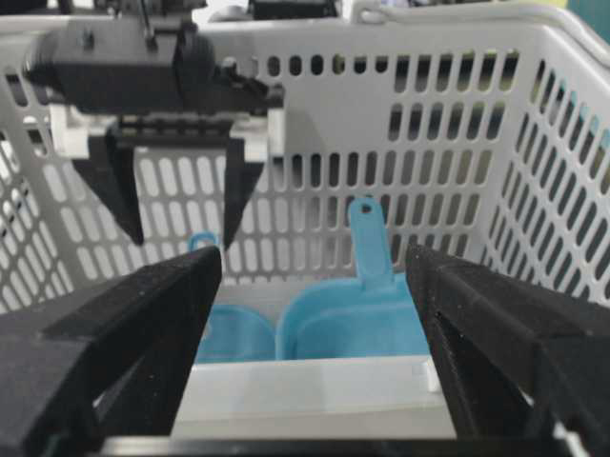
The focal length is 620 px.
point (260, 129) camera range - 358 mm
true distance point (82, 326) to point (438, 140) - 409 mm
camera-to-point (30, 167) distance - 456 mm
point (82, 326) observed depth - 92 mm
